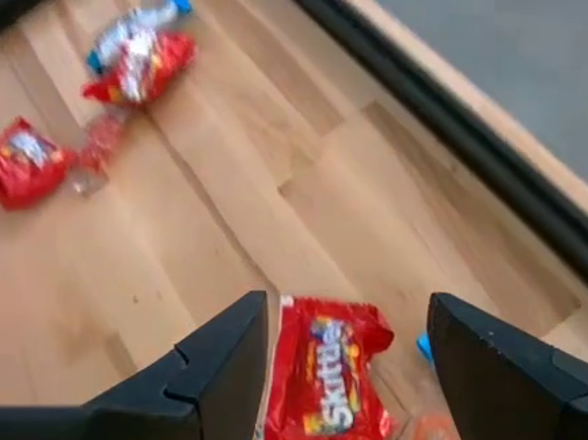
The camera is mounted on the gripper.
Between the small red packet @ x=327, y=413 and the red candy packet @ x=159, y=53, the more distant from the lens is the red candy packet.
